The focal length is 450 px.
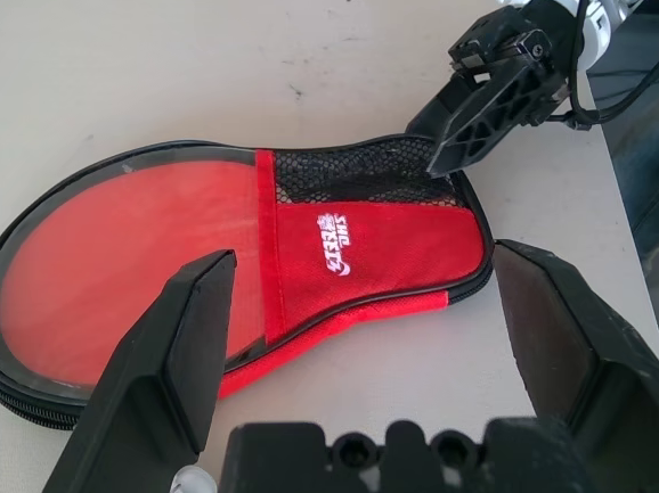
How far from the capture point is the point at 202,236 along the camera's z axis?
0.907 ft

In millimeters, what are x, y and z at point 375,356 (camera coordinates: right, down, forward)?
(23, 56, 229)

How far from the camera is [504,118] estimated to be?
26.6 centimetres

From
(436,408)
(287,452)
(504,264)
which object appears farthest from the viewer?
(436,408)

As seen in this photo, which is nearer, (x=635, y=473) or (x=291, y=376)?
(x=635, y=473)

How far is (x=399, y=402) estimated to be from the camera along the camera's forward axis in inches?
8.44

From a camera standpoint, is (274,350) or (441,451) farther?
(274,350)

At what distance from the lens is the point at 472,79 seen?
0.975 ft

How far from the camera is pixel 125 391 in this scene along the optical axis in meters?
0.07

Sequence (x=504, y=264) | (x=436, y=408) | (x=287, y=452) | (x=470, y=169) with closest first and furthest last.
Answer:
(x=287, y=452)
(x=504, y=264)
(x=436, y=408)
(x=470, y=169)

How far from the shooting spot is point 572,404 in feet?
0.26

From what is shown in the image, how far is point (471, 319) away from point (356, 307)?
0.06 m

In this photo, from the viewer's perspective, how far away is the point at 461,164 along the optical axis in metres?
0.28

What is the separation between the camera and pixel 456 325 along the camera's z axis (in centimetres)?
24.1

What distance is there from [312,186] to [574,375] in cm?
22.3

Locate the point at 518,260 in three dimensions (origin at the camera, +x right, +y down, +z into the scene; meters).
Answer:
(0.045, 0.003, 0.107)

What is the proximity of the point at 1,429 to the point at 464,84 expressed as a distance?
0.33 metres

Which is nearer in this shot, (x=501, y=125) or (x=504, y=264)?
(x=504, y=264)

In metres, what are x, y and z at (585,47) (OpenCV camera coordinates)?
(0.157, -0.123, 0.275)

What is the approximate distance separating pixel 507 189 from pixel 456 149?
0.07 meters

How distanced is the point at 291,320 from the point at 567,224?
188 millimetres

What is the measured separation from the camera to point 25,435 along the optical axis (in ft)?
0.68
